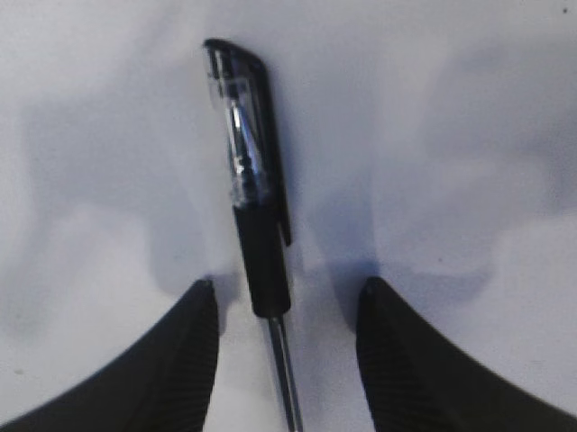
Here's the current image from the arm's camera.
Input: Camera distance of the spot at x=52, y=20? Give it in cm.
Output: 10.4 centimeters.
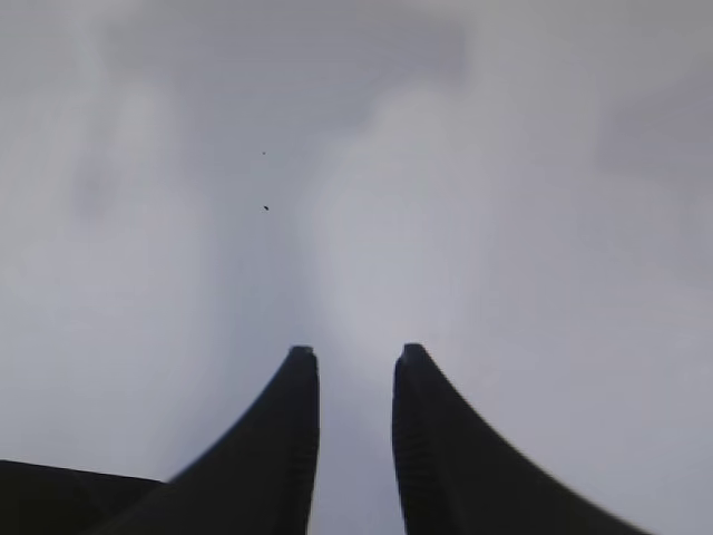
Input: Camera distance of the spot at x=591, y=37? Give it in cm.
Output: 25.6 centimeters.
